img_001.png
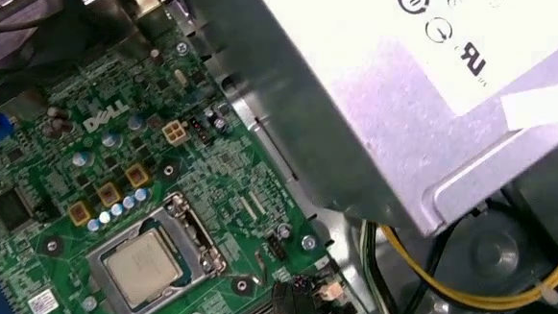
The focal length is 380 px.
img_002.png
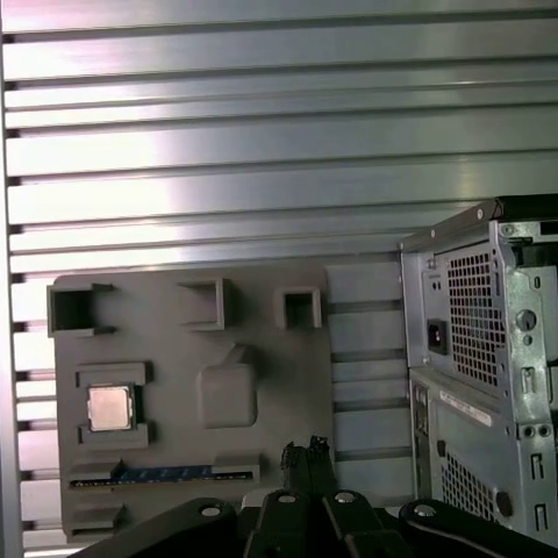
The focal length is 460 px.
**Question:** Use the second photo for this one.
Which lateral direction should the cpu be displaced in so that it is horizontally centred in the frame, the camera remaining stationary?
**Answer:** right

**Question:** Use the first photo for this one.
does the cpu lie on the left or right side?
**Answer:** left

